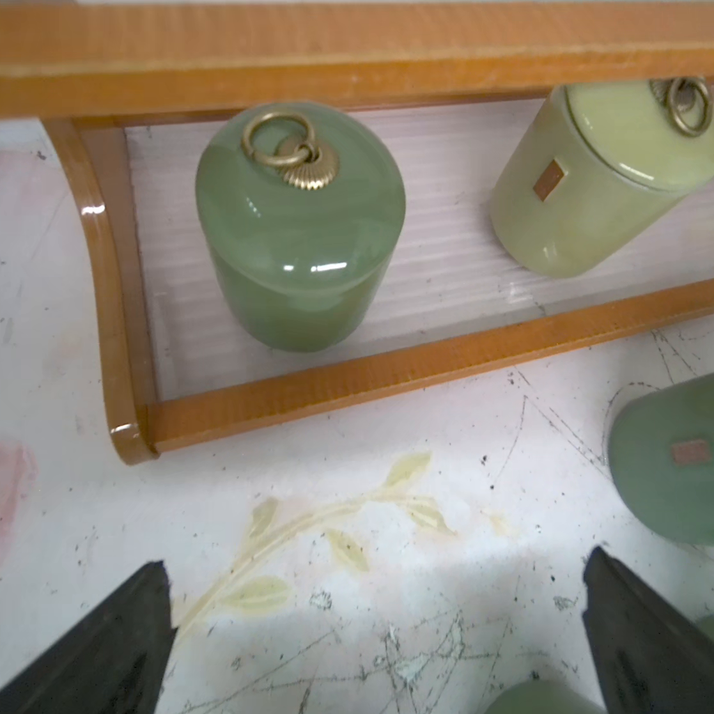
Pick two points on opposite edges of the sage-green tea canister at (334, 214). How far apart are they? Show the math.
Real span: about 7.2 cm
Edge pixels: (209, 252), (404, 193)
Span in pixels = sqrt((404 - 209)^2 + (252 - 193)^2) = 204 px
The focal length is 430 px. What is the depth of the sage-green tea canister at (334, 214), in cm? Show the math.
Depth = focal length * real span / span in pixels = 430 * 7.2 / 204 = 15.2 cm
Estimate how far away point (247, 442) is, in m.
0.213
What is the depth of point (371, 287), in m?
0.170
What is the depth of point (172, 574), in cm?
19.1
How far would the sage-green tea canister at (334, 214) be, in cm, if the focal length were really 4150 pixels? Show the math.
Depth = focal length * real span / span in pixels = 4150 * 7.2 / 204 = 146.5 cm
